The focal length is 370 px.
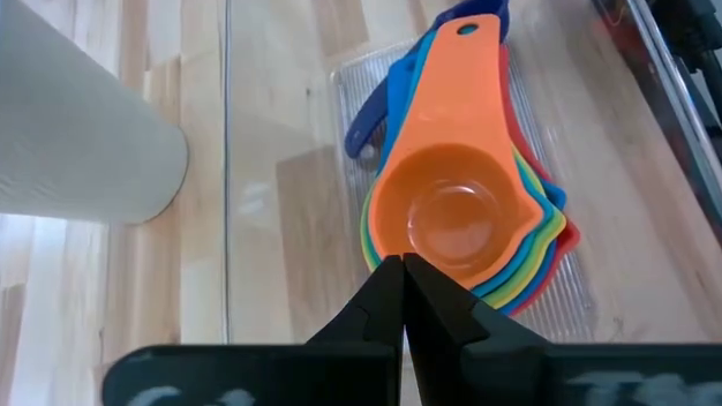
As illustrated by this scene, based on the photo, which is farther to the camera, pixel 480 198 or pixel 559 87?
pixel 559 87

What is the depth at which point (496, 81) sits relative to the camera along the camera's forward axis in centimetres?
15.9

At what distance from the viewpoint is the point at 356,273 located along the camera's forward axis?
9.25 inches

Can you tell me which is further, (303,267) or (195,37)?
(195,37)

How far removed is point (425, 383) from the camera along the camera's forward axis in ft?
0.264

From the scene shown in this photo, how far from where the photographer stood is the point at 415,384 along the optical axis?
20.4 centimetres

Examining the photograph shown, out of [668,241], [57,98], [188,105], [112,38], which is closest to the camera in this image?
[668,241]

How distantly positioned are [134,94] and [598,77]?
1.025 ft

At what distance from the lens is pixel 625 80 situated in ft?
0.702

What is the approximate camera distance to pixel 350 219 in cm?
24.8

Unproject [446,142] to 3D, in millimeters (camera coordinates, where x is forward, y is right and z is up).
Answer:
(158, 36, 26)

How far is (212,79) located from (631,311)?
0.350 m

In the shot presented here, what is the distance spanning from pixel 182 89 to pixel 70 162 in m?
0.147

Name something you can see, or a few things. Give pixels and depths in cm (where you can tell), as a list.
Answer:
- nested measuring cups (454, 213): 16.6 cm
- orange cup (397, 250)

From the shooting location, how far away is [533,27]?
0.802 feet

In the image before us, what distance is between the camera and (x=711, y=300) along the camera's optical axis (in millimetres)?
171

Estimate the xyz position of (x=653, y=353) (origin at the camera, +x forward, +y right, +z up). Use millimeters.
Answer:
(34, 27, -14)

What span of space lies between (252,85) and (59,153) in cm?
14.8
